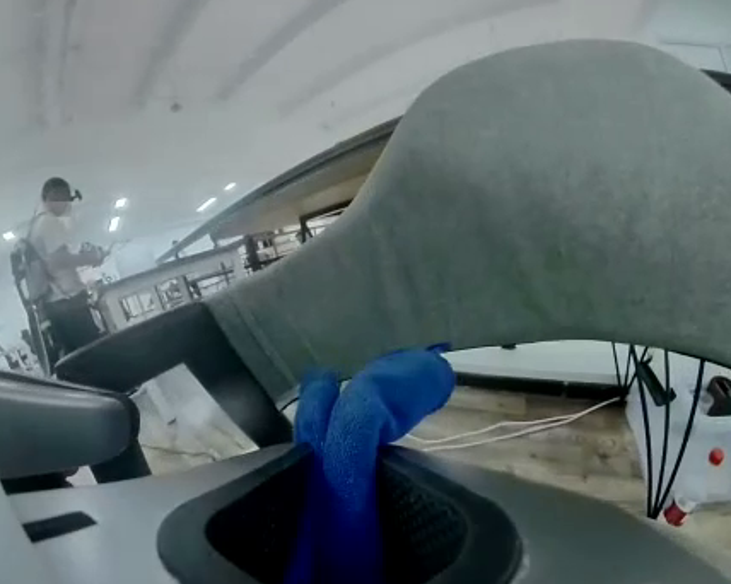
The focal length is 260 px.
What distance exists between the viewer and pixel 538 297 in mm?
195

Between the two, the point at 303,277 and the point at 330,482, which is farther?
the point at 303,277

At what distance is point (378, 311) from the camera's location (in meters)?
0.219

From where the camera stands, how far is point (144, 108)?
251.9 centimetres

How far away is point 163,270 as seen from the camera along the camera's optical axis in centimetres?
106.1

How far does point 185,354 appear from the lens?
0.487 ft

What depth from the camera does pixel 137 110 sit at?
2.447 meters

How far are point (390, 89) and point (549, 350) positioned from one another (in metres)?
5.393

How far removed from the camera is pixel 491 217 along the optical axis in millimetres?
198

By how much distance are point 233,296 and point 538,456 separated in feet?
2.666

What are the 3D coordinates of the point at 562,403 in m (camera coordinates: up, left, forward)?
(-0.346, -0.651, 0.696)

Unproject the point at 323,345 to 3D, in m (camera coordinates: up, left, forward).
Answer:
(-0.044, 0.034, 0.208)

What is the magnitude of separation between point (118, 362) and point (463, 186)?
0.901 feet

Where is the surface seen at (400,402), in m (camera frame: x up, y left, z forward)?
(-0.047, -0.016, 0.106)

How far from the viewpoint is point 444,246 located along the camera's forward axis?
0.695 feet

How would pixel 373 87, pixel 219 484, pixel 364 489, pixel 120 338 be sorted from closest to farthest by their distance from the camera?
pixel 219 484, pixel 364 489, pixel 120 338, pixel 373 87

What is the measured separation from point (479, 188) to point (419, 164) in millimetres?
53

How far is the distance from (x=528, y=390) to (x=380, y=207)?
89.5cm

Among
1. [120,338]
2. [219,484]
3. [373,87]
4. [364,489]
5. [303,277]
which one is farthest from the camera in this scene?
[373,87]

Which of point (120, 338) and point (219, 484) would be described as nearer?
point (219, 484)

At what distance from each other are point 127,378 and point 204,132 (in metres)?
4.842

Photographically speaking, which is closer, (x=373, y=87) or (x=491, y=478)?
(x=491, y=478)

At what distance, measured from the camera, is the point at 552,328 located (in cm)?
19.6
